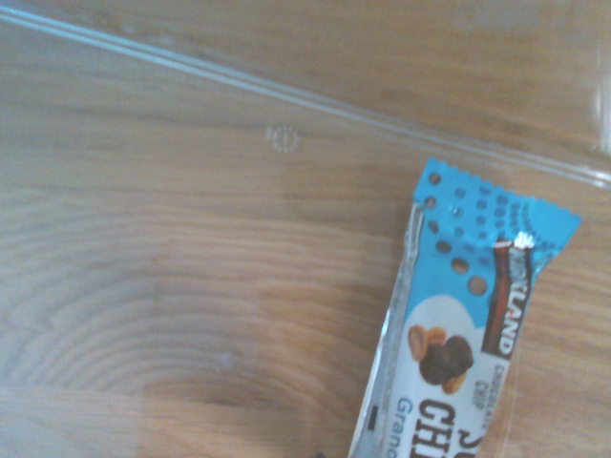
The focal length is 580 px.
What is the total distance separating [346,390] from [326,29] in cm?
10.8

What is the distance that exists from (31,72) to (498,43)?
0.456 ft

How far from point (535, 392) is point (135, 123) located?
14.1 cm

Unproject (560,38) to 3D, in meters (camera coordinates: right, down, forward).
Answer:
(0.079, -0.059, 0.180)

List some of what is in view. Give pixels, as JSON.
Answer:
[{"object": "protein bar", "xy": [459, 323]}]

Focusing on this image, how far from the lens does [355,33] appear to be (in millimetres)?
176

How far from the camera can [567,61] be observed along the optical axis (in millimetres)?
179

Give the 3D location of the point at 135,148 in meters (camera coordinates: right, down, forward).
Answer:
(-0.050, -0.024, 0.169)

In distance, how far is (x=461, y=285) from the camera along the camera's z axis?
5.95 inches

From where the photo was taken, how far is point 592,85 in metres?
0.179

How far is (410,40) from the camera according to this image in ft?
0.580

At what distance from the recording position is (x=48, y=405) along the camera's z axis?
0.536ft

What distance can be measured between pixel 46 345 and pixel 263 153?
83mm

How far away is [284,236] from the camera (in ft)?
0.559

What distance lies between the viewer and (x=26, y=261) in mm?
166
